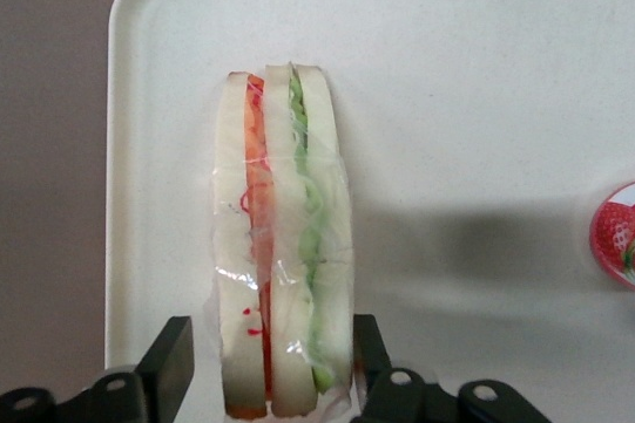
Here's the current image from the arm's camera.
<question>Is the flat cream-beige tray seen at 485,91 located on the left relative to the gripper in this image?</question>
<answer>no</answer>
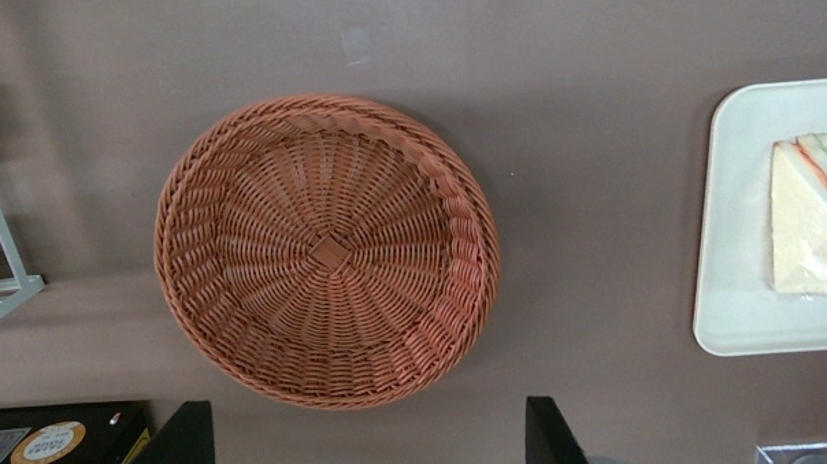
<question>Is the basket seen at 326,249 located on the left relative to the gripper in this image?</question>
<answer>yes</answer>
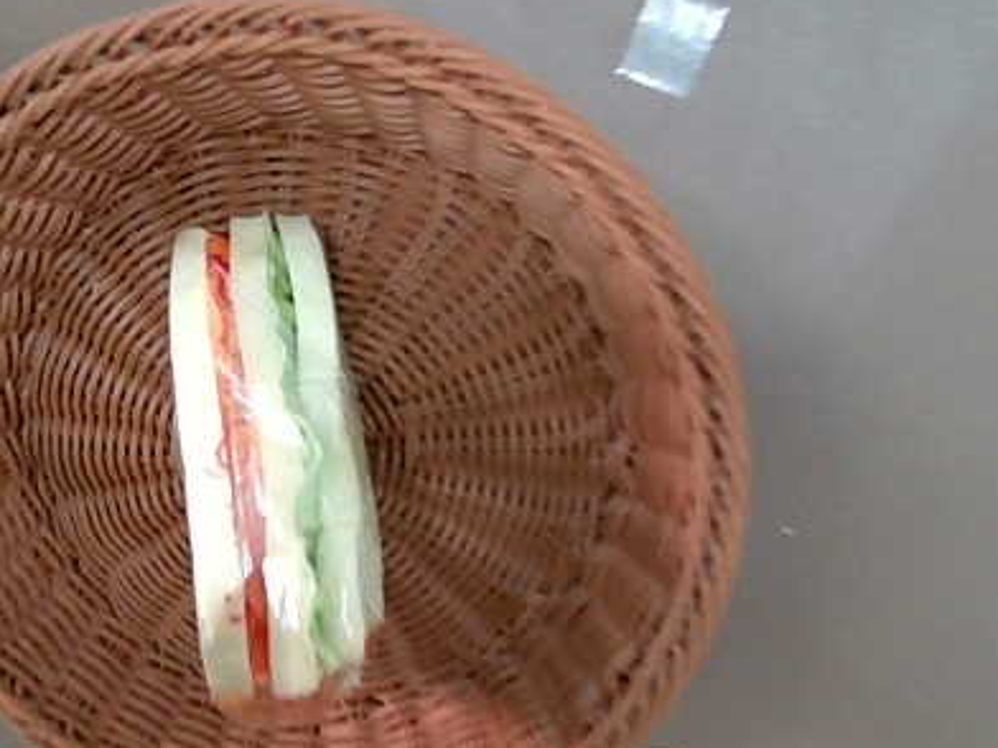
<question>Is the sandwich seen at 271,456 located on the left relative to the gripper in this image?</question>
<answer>yes</answer>
